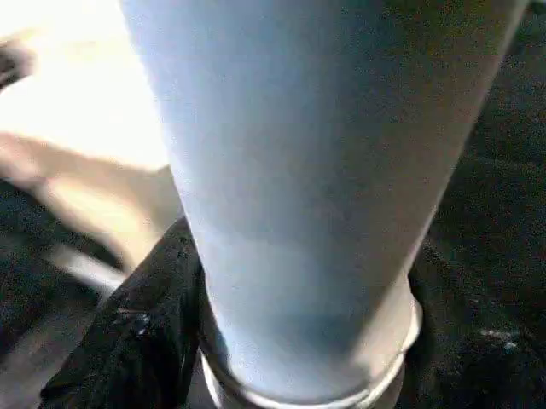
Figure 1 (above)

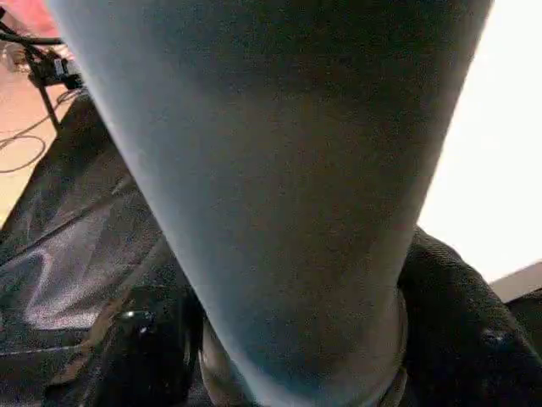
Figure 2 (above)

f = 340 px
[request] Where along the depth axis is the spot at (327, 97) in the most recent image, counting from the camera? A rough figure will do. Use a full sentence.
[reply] The spot at (327, 97) in the most recent image has a depth from the camera of 40 mm.
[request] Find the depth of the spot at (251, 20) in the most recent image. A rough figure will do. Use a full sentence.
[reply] The camera sees the spot at (251, 20) in the most recent image at a depth of 36 mm.
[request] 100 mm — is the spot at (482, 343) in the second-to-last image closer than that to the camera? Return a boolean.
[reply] true
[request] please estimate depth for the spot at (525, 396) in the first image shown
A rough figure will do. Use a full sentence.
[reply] The estimated depth of the spot at (525, 396) in the first image shown from the camera is 56 mm.
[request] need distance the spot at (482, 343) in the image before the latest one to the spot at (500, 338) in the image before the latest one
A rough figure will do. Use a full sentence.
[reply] The spot at (500, 338) in the image before the latest one lies at a distance from the spot at (482, 343) in the image before the latest one of about 3 mm.
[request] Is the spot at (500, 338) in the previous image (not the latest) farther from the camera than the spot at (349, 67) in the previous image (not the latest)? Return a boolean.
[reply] true
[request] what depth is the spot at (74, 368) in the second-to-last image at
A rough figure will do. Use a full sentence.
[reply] The spot at (74, 368) in the second-to-last image has a depth from the camera of 57 mm.
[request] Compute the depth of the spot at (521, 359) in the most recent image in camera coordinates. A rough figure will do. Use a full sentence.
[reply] The spot at (521, 359) in the most recent image is at a depth of 56 mm.
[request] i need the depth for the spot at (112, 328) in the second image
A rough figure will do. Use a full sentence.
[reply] The spot at (112, 328) in the second image appears at a camera distance of 61 mm.
